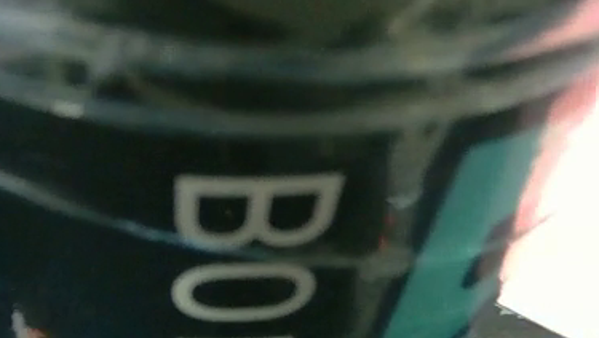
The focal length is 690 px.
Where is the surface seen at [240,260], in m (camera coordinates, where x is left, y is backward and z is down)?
(0.005, -0.053, 0.007)

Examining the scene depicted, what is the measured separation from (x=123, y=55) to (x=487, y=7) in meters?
0.024

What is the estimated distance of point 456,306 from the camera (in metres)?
0.067

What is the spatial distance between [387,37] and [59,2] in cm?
2.1

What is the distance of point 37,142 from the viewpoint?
1.82 inches

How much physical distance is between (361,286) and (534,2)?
0.083 ft

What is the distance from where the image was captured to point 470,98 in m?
0.050

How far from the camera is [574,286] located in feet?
0.972

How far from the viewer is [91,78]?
0.044 m

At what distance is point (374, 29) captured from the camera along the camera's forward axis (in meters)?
0.045

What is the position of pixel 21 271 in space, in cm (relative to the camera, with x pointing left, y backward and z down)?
(2.2, -5.3, 0.8)

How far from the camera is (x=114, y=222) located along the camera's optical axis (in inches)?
1.96

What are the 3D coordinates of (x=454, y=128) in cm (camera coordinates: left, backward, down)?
(-1.1, -5.1, -0.3)

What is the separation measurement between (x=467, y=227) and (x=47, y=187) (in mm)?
34

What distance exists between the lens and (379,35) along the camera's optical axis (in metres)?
0.045

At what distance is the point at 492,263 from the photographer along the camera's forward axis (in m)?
0.066

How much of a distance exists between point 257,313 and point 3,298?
2.2 centimetres
